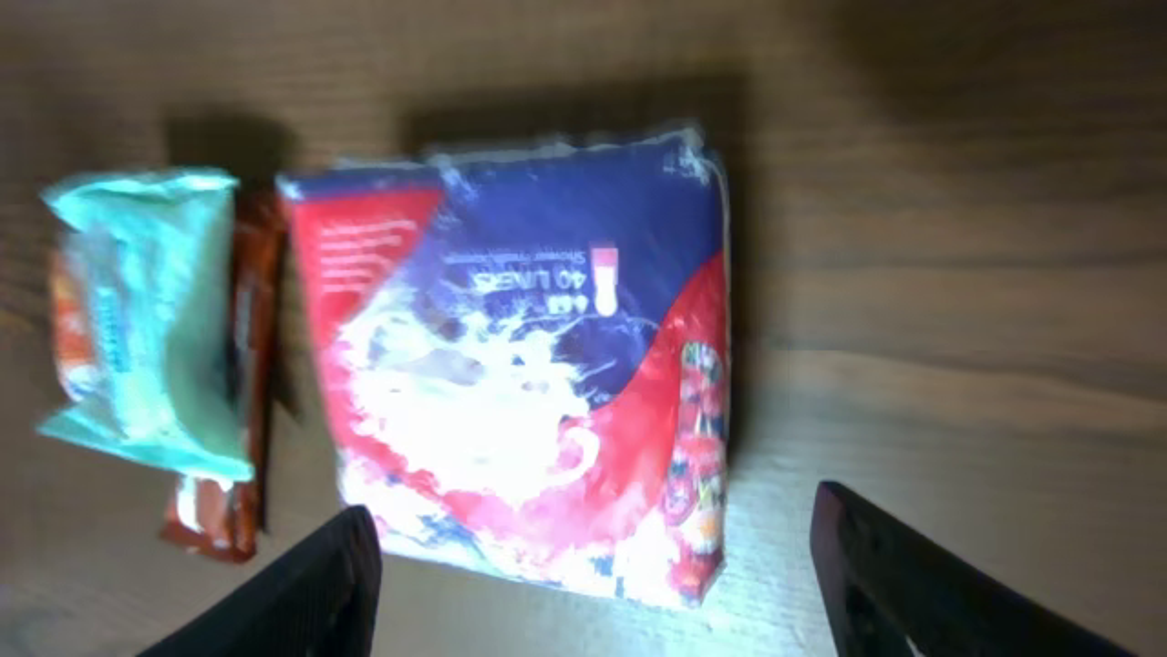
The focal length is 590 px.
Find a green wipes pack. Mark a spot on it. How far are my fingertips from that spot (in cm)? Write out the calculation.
Where the fingertips would meet: at (576, 543), depth ≈ 9.5 cm
Green wipes pack: at (148, 245), depth ≈ 20.4 cm
Ahead = object depth − fingertip depth = 20.4 − 9.5 = 10.9 cm
Right of the fingertips ≈ -14.9 cm
Down from the fingertips ≈ -6.3 cm
Straight-line distance = √(ahead² + right² + down²) = √(10.9² + (-14.9)² + (-6.3)²) = 19.5 cm
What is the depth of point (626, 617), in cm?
22.4
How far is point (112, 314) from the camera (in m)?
0.210
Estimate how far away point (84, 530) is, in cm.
34.4
